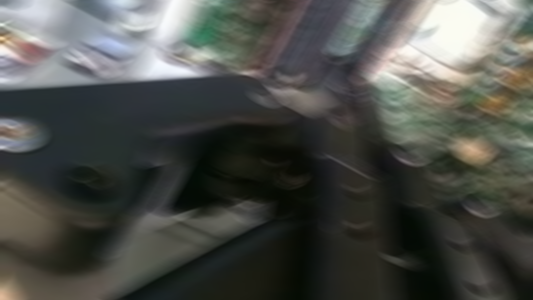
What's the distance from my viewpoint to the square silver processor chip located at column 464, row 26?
10.5 inches

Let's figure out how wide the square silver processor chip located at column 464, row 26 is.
1.4 inches

